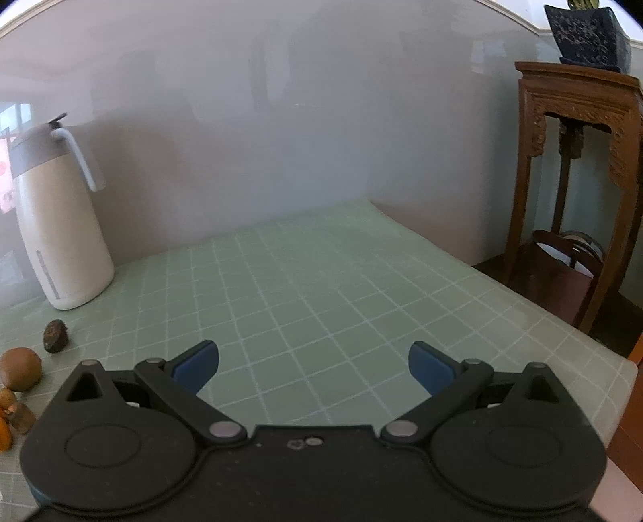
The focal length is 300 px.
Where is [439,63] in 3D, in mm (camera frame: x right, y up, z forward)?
(271, 461, 491)

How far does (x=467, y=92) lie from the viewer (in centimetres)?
54.7

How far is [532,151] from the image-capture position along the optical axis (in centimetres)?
49.0

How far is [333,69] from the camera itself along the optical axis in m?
0.437

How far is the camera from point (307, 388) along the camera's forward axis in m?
0.205

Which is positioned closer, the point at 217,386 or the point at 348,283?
the point at 217,386

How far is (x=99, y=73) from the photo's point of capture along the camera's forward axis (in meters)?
0.296

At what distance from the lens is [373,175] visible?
1.823ft

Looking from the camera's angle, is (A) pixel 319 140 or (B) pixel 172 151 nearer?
(B) pixel 172 151

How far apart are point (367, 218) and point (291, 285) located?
0.219 m

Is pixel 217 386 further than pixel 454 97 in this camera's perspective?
No

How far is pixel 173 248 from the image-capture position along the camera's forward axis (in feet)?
1.496

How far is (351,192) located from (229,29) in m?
0.379

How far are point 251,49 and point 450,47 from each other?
1.466ft

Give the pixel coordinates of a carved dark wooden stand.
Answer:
[578,120]

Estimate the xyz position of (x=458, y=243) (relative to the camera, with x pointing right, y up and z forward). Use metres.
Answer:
(0.381, 0.082, 0.730)

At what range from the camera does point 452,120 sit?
0.564 m

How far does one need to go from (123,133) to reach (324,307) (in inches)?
16.01
